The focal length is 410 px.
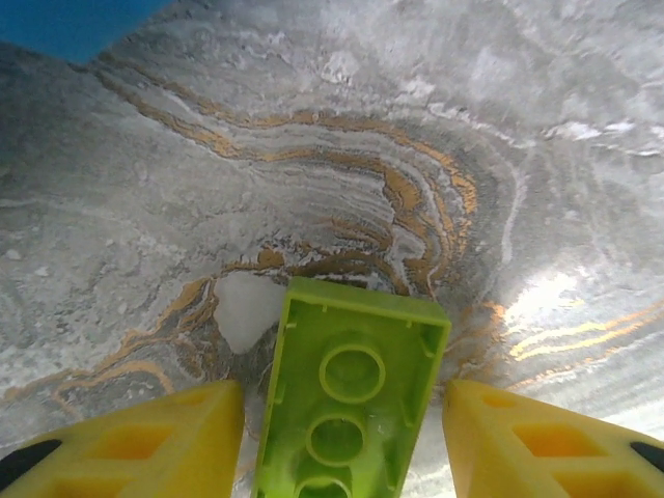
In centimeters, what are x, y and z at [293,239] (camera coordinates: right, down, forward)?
(-0.9, -0.2, 8.7)

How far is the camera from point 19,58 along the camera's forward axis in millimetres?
79

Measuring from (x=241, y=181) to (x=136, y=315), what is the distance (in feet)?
0.130

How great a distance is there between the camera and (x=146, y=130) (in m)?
0.082

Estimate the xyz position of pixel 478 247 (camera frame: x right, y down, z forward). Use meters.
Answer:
(0.030, 0.000, 0.087)

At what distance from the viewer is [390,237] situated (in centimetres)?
8.7

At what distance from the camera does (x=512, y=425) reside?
0.068m

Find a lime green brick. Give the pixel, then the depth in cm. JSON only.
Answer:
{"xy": [353, 394], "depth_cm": 8.3}

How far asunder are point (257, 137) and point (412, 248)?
3.9cm

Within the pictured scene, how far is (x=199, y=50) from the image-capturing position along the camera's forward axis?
3.06 inches

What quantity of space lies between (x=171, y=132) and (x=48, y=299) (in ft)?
0.159

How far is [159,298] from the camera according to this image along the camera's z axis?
0.091m

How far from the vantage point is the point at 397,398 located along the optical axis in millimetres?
87

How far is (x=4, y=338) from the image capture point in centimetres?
9.4
